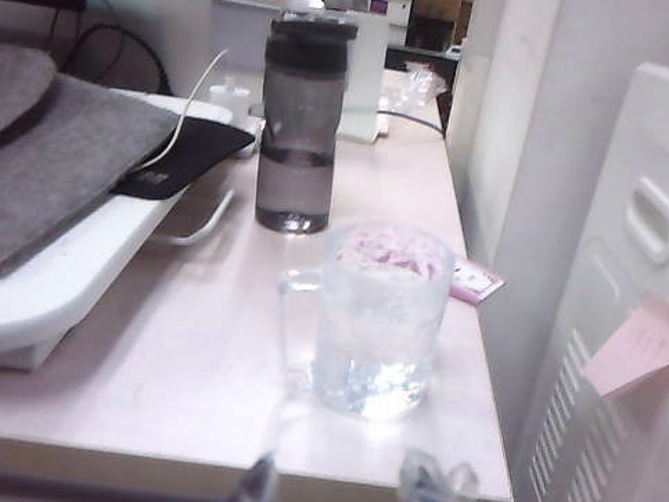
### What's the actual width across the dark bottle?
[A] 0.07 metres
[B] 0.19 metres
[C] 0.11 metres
A

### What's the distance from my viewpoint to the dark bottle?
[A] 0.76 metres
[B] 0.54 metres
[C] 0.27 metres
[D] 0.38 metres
B

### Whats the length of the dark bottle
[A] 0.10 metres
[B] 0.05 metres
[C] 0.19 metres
C

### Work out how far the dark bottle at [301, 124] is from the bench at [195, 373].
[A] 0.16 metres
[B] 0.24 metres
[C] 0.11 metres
B

